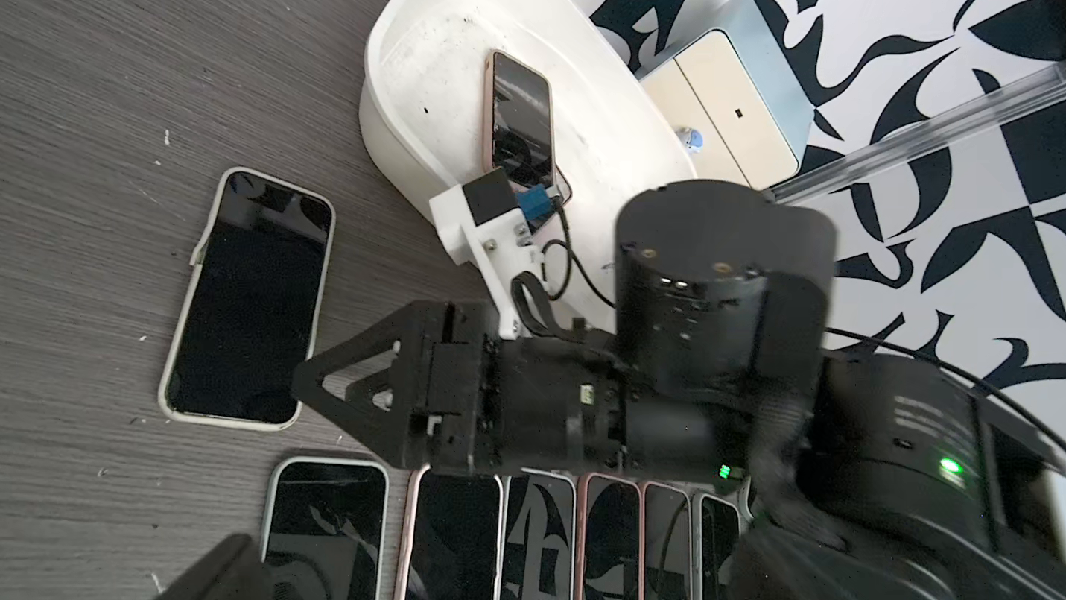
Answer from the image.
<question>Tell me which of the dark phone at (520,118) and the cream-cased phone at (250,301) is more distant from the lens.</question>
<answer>dark phone</answer>
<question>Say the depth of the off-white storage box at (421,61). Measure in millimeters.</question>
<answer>463</answer>
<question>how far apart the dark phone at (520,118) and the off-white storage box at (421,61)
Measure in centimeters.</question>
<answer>10.5</answer>
